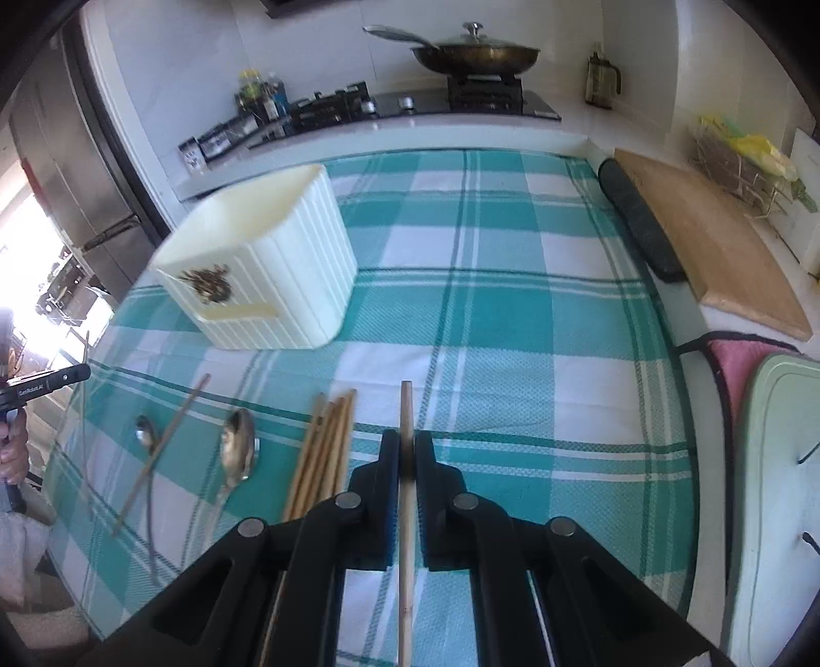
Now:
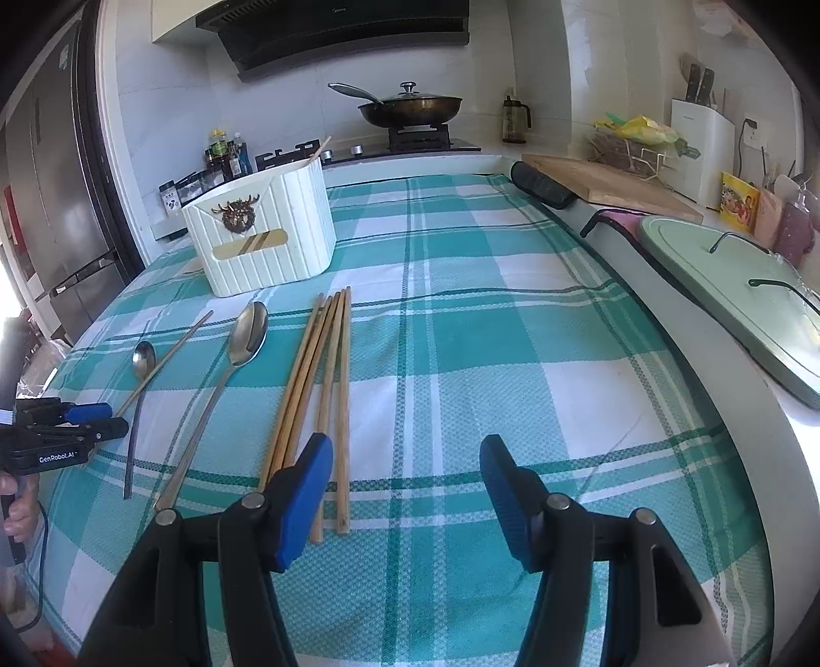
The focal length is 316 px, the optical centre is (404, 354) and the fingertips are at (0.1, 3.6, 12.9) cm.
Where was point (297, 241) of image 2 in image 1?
[289, 315]
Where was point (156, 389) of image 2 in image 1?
[162, 473]
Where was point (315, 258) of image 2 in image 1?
[318, 329]
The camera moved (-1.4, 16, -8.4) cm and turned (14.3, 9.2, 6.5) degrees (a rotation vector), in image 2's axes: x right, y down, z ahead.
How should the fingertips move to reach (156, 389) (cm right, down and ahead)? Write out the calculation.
Match in image 1: (162, 473)
Lens distortion: too large to triangulate
Depth by eye ~ 23.2 cm
Right of the camera ~ -23.8 cm
Down from the camera ~ 3.3 cm
From the fingertips = (right, down, depth) - fingertips = (-23.8, 3.3, 23.2) - (0.1, 3.6, 12.9) = (-23.9, -0.3, 10.3) cm
Between the fingers? no
